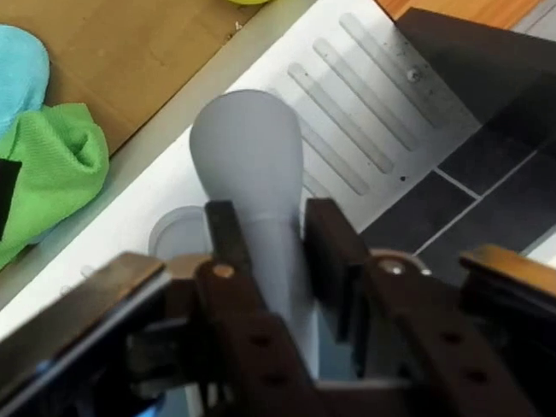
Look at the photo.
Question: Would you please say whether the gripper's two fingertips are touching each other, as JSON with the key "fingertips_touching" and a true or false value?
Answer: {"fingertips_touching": false}

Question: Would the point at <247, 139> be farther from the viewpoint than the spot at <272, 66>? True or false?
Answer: false

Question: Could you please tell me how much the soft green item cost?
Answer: Sorry, the photo can't show that.

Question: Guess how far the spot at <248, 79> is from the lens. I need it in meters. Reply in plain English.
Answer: That's 0.334 m.

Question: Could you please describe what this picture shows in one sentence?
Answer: A dark gripper reaches over a white surface with raised ridges, with a smooth grey object between its fingers and soft, colourful items off to the left.

